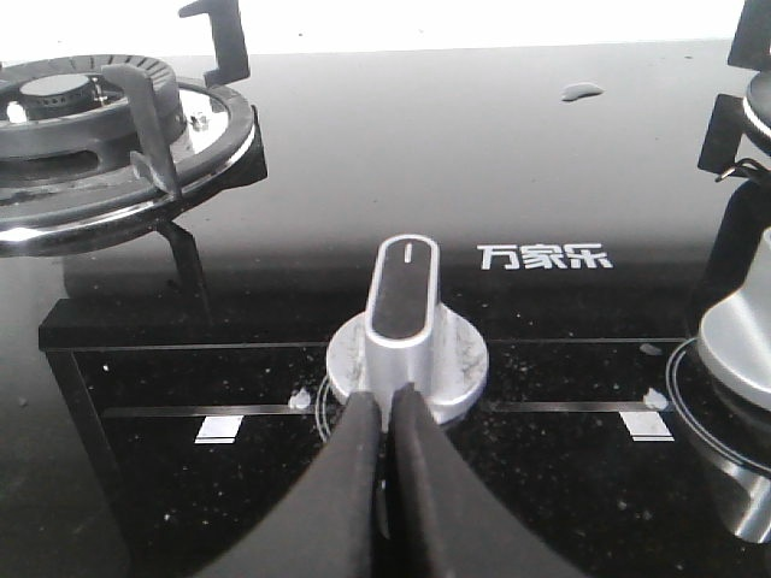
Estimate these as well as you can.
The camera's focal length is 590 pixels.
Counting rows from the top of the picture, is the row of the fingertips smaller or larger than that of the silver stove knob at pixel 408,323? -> larger
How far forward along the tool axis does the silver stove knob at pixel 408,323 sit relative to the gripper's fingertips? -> 2.1 centimeters
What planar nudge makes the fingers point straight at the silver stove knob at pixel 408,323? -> right: 0.6 centimeters, then up: 1.3 centimeters
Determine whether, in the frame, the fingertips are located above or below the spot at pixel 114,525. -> above
